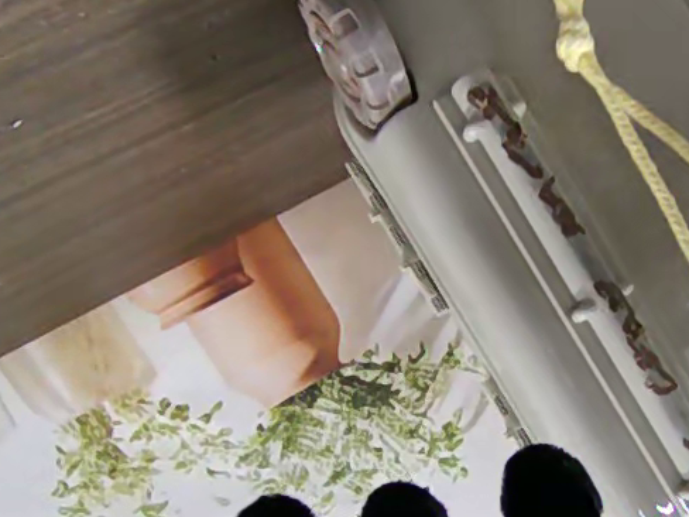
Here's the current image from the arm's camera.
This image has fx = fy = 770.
Operator: Answer this for the image: the spot at (393, 427) closer to the camera than the spot at (288, 64)?
A) Yes B) No
Robot: B
Operator: 25 centimeters — is the spot at (260, 54) closer than that to the camera?
A) No B) Yes
Robot: A
Operator: Find the depth of the spot at (480, 26).
A) 99 centimeters B) 67 centimeters C) 46 centimeters D) 31 centimeters
Robot: D
Operator: Give me the depth of the spot at (267, 324).
A) 85 centimeters B) 36 centimeters C) 24 centimeters D) 55 centimeters
Robot: D
Operator: Camera-to-spot at (126, 54) range?
A) 31 centimeters B) 57 centimeters C) 17 centimeters
Robot: A
Operator: Depth to the spot at (196, 459), please.
A) 27 centimeters B) 53 centimeters
Robot: B
